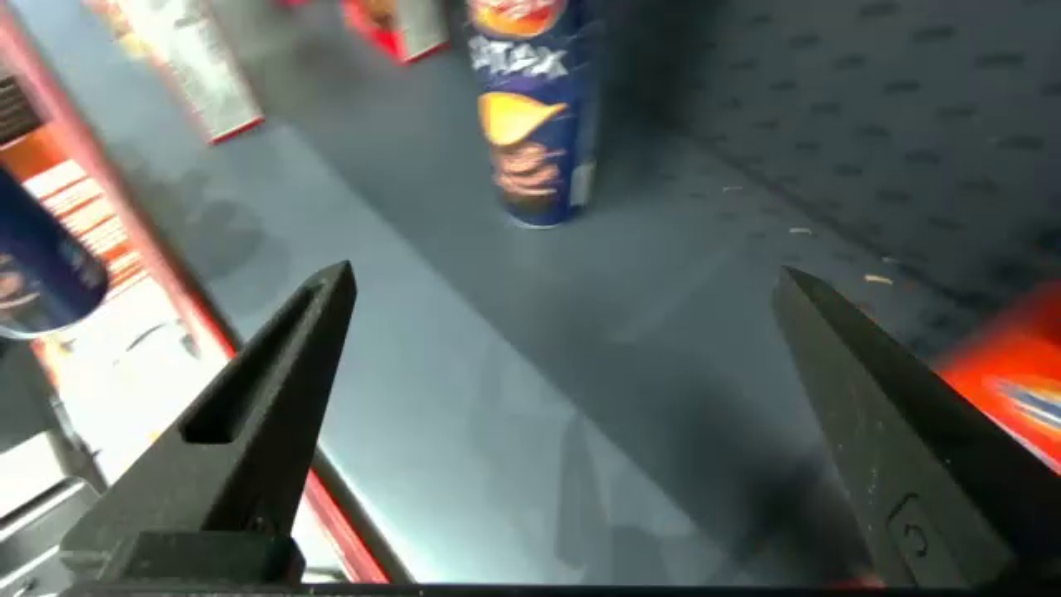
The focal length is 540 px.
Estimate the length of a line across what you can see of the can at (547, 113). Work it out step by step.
Physical size ≈ 7.0 cm
Edge pixels: (479, 113), (595, 113)
Size in the image = 595 - 479 = 116 px
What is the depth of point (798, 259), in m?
0.37
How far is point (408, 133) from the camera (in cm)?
45.4
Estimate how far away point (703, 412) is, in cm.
32.9
